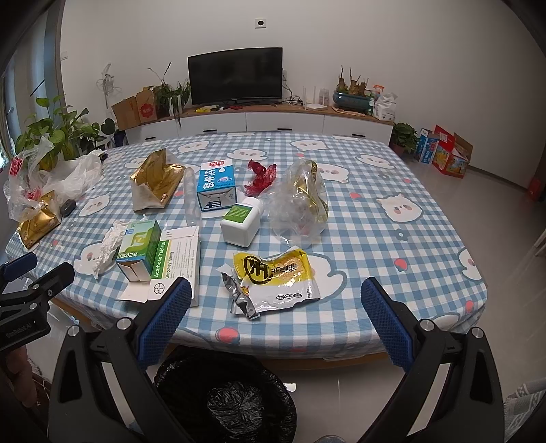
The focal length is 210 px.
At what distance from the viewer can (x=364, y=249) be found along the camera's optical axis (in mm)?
289

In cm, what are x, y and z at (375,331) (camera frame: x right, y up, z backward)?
(11.0, -12.5, -19.7)

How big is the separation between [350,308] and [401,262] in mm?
115

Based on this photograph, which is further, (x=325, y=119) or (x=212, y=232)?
(x=325, y=119)

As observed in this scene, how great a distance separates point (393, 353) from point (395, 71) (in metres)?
1.990

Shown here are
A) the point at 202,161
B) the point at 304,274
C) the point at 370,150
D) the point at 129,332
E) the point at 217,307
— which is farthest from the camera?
the point at 370,150

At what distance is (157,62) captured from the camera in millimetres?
1178

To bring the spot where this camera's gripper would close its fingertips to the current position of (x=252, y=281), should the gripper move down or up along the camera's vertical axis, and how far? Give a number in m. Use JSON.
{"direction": "down", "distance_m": 0.034}

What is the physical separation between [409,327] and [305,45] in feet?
5.755

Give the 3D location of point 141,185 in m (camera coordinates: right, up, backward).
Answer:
(-0.235, 0.062, -0.303)

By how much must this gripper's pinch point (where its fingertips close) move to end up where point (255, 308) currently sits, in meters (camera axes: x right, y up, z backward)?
(-0.026, -0.057, -0.084)

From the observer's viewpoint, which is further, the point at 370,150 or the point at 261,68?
the point at 261,68

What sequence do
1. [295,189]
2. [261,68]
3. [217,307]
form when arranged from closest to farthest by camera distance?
1. [217,307]
2. [295,189]
3. [261,68]

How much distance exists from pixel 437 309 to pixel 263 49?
5.484ft

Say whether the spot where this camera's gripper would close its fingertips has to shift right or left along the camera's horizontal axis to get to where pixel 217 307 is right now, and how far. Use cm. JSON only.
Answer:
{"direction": "left", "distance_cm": 7.1}

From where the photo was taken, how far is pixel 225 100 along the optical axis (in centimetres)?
141.6

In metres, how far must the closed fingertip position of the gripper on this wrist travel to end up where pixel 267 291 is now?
0.114

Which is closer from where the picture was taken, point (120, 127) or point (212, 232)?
point (212, 232)

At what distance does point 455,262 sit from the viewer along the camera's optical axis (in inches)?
10.28

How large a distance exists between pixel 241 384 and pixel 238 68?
1.794m

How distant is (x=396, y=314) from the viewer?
72mm

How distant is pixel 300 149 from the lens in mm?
538

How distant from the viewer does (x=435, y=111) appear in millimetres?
1414

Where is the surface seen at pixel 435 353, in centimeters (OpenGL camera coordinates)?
(5.3, -4.5, -4.6)

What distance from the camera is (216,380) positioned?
1.438 ft

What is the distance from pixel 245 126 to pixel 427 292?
1513 millimetres

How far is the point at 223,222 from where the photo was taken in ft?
0.880
